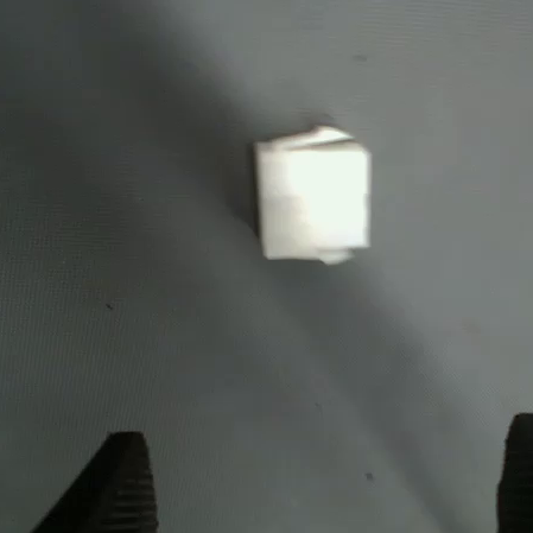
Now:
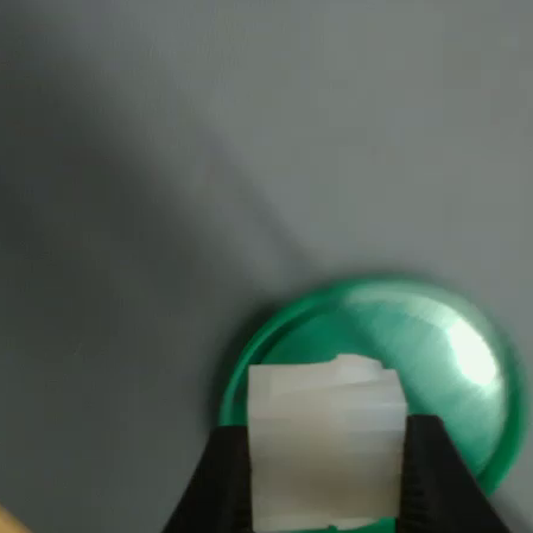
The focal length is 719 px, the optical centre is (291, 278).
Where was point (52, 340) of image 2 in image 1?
out of view
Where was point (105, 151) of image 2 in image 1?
out of view
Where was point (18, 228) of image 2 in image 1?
out of view
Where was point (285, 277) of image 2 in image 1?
out of view
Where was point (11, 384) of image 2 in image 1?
out of view
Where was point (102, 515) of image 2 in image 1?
out of view
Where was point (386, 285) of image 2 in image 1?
out of view
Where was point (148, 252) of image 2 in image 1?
out of view
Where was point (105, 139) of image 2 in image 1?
out of view
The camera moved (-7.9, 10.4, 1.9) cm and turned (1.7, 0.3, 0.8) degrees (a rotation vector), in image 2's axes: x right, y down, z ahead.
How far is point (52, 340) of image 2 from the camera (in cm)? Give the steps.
Same point in image 1: out of view, so can't triangulate
Depth ~ 18.9 cm
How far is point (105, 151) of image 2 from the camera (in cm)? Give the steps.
Same point in image 1: out of view, so can't triangulate
Depth ~ 17.3 cm
